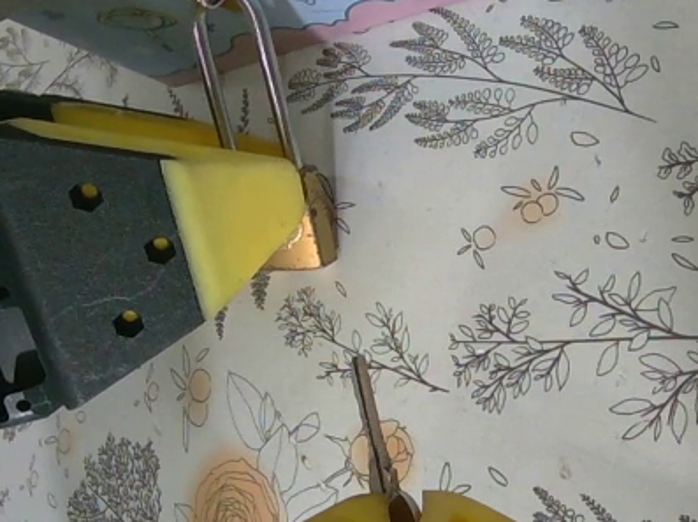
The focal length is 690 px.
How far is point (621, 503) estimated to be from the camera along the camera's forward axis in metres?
0.13

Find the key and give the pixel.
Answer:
[373,440]

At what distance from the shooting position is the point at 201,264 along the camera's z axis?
0.15m

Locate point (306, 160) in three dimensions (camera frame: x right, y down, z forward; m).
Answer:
(-0.012, -0.029, 0.199)

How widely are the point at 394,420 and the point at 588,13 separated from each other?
10.3 centimetres

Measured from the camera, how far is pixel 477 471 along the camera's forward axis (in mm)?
148

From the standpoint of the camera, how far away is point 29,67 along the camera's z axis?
1.094 feet

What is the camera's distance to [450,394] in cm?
15.5

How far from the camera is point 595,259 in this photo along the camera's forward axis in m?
0.14

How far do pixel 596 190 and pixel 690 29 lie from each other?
0.04 m

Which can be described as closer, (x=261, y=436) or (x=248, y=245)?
(x=248, y=245)

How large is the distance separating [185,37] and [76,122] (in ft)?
0.14

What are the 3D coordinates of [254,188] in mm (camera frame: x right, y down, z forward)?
(-22, -17, 160)

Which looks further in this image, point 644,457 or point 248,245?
point 248,245

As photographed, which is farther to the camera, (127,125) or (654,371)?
(127,125)

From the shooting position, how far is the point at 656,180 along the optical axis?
0.13 m

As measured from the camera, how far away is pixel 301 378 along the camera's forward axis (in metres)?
0.19

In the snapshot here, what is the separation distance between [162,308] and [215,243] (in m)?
0.02

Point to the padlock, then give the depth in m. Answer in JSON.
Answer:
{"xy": [303, 229], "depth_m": 0.180}
